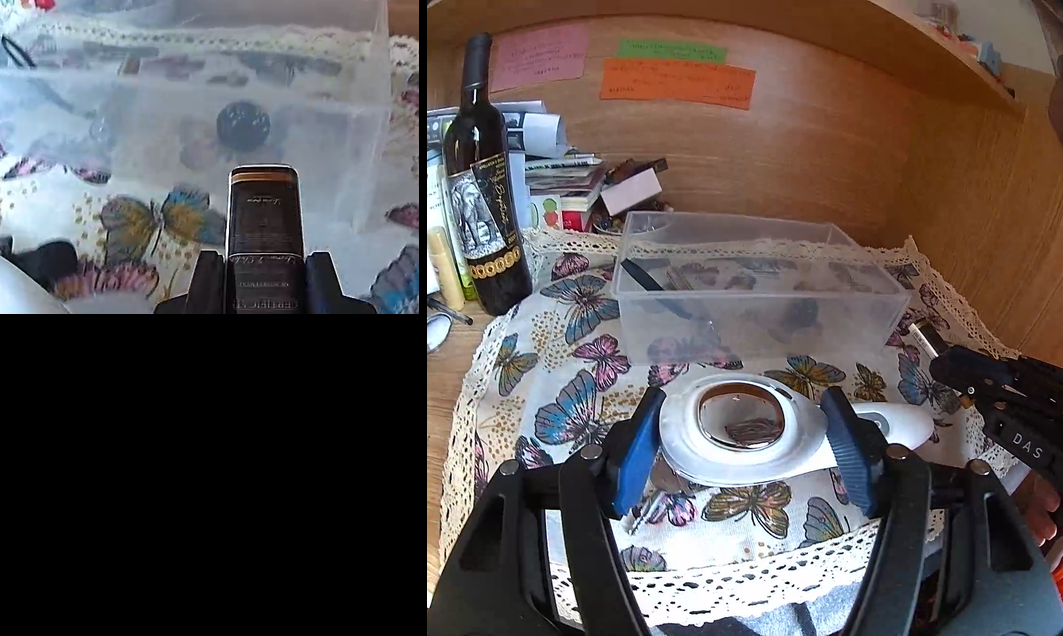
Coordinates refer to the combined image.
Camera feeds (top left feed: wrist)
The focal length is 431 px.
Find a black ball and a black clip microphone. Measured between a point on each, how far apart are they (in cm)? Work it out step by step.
Black ball: pixel (244, 123), depth ≈ 19.8 cm
Black clip microphone: pixel (42, 258), depth ≈ 18.7 cm
Difference in the image plane ≈ 11.8 cm
Depth difference = 19.8 - 18.7 = 1.1 cm
Total distance = sqrt(difference in the image plane^2 + depth difference^2) = sqrt(11.8^2 + 1.1^2) = 11.9 cm
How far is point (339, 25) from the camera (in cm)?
32.3
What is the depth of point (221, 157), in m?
0.219
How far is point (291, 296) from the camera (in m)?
0.106
